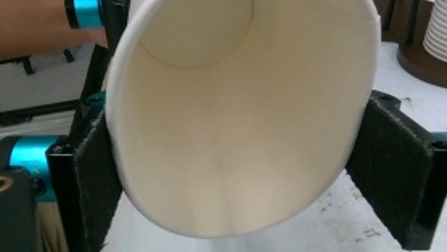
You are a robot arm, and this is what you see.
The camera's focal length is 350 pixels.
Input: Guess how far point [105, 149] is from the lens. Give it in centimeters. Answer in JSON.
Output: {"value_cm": 8.3}
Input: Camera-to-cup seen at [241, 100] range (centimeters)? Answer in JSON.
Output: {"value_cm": 14.8}
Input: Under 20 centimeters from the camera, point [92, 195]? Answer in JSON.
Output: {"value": true}
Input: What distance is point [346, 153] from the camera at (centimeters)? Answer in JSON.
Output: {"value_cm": 10.3}
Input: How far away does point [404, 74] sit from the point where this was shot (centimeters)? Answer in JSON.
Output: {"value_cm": 33.4}
